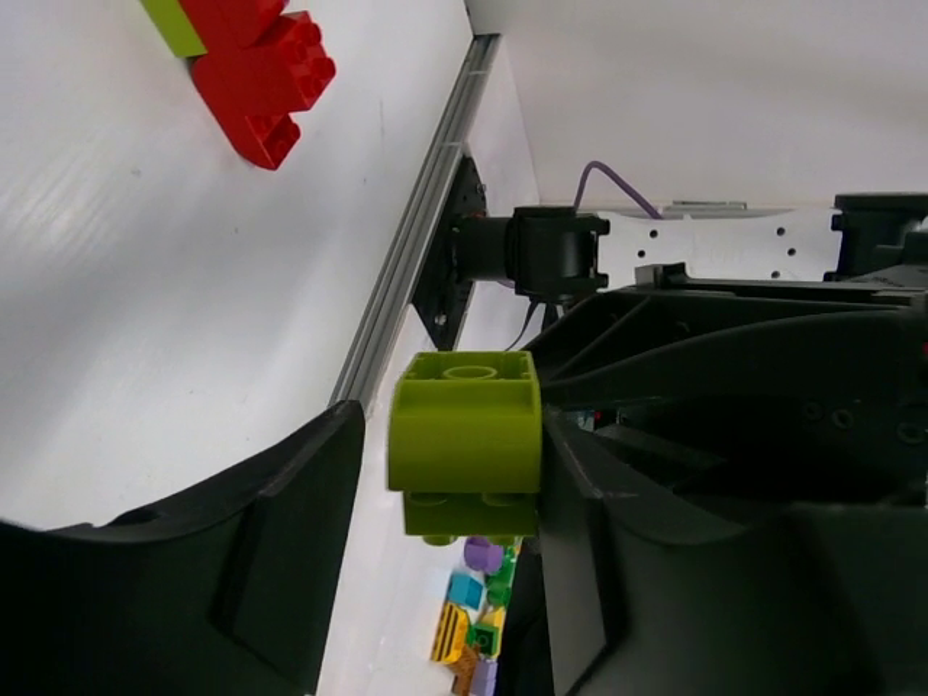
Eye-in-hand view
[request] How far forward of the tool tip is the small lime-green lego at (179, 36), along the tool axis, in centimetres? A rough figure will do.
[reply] About 18 centimetres, forward only.
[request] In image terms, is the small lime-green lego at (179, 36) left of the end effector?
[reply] yes
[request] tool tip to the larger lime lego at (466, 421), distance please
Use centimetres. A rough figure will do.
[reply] The fingertips are 3 centimetres from the larger lime lego at (466, 421).
